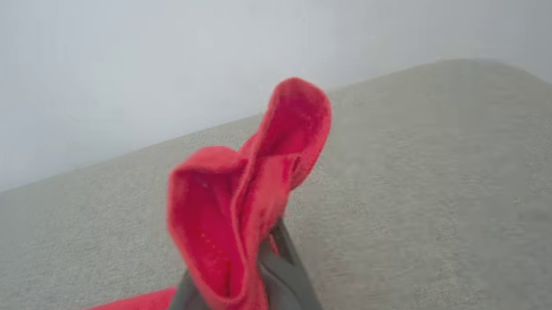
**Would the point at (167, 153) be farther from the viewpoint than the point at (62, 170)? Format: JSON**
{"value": false}

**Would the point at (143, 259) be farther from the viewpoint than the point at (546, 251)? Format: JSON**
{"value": true}

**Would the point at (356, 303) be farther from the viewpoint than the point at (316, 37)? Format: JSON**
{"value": false}

